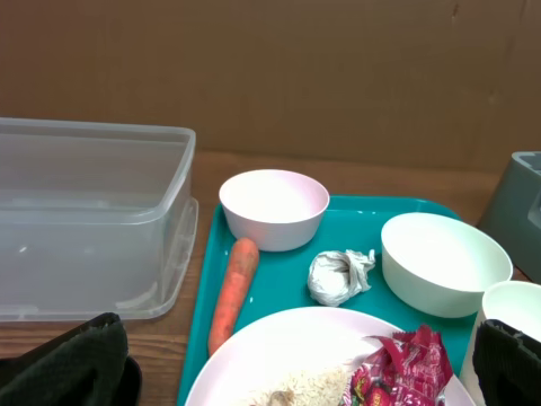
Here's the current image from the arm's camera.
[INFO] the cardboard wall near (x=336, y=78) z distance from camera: 22 inches
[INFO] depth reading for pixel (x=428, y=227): 15 inches
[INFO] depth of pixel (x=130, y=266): 11 inches
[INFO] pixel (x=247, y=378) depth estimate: 10 inches
